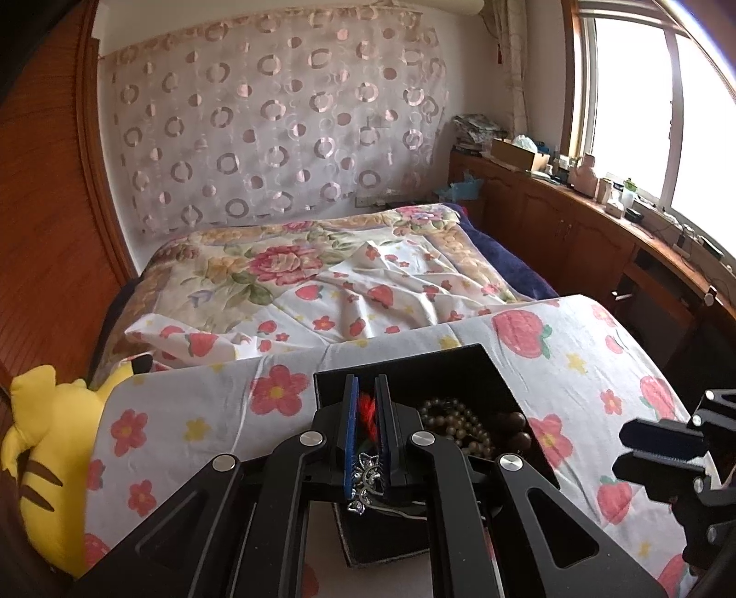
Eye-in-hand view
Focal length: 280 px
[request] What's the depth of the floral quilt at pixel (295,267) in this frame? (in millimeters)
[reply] roughly 913 millimeters
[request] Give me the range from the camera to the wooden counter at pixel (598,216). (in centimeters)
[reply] roughly 92 centimeters
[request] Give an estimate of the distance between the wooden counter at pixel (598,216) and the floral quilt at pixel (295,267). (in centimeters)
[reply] roughly 133 centimeters
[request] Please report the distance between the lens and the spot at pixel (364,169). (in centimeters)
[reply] roughly 178 centimeters
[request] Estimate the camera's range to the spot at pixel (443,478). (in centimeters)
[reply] roughly 6 centimeters
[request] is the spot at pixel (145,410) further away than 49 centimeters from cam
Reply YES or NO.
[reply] NO
